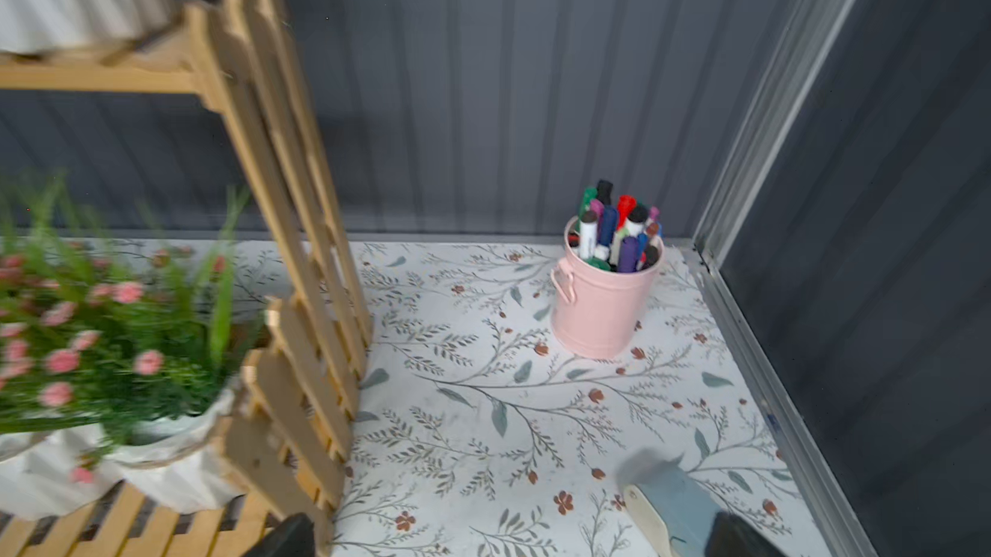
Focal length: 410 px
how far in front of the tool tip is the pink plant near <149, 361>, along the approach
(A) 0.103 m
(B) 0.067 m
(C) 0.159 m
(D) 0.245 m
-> C
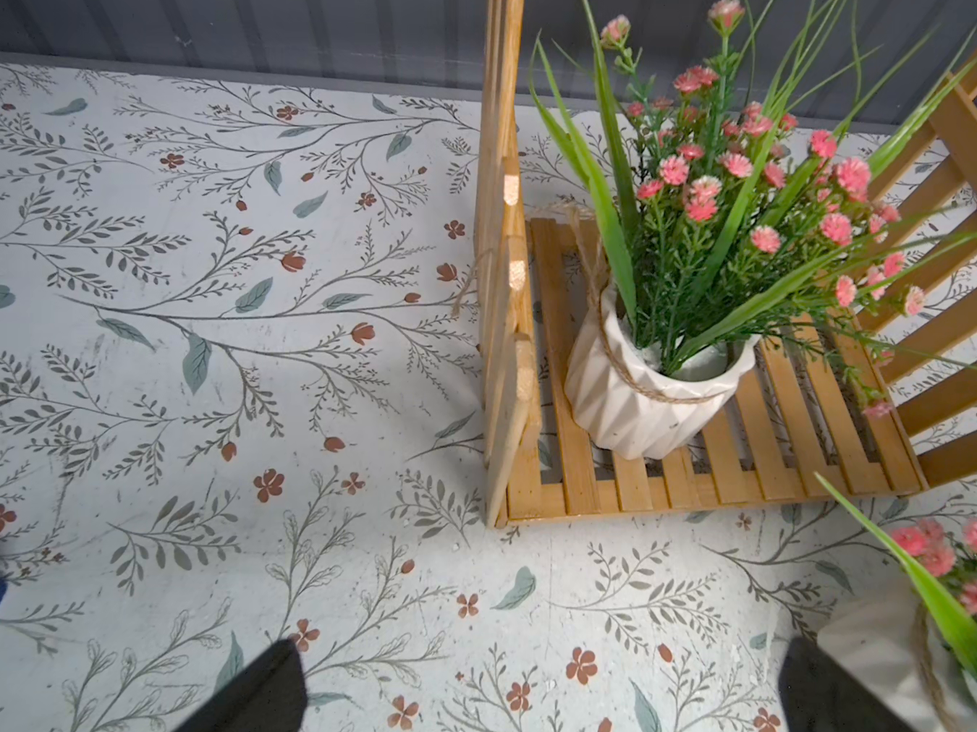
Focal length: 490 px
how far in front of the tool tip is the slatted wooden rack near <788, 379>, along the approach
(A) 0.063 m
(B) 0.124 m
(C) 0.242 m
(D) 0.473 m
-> C
